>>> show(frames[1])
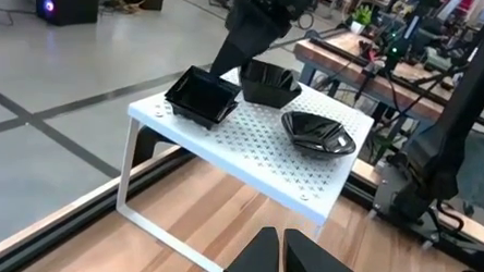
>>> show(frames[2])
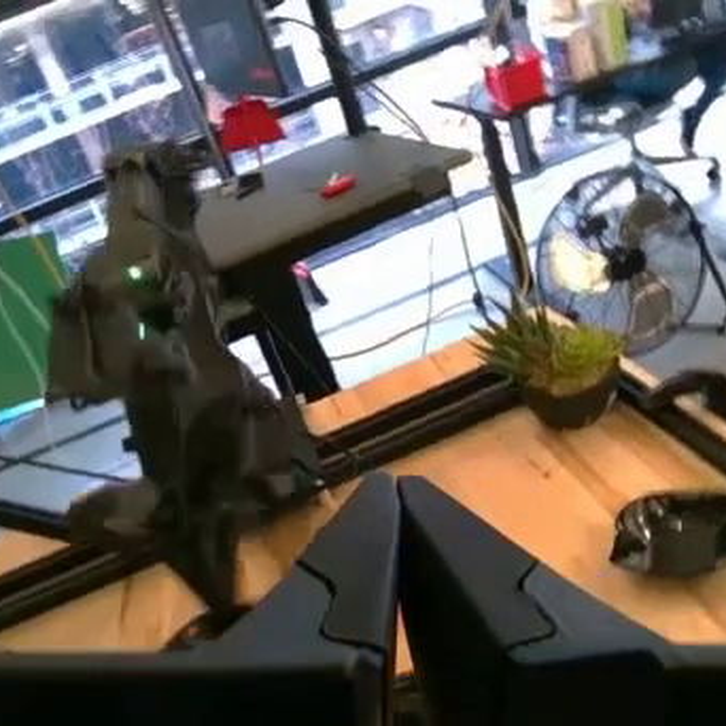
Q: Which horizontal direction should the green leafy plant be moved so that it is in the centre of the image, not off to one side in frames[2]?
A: left
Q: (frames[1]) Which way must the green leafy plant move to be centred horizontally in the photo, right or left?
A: left
